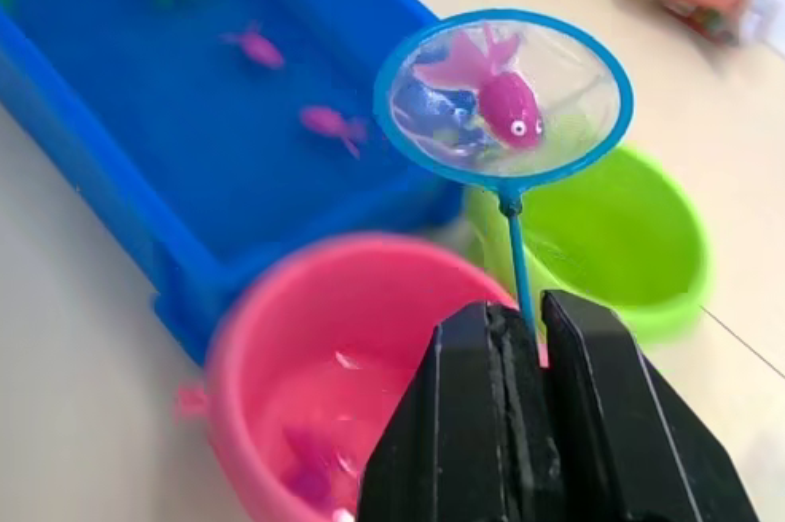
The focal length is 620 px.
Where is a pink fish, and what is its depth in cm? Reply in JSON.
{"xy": [322, 120], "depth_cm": 34.3}
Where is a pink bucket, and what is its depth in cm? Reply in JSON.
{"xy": [319, 347], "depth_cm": 24.9}
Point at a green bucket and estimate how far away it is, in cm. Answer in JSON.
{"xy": [613, 234], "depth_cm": 35.3}
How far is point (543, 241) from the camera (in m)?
0.356
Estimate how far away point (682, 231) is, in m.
0.331
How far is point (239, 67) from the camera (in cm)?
34.8
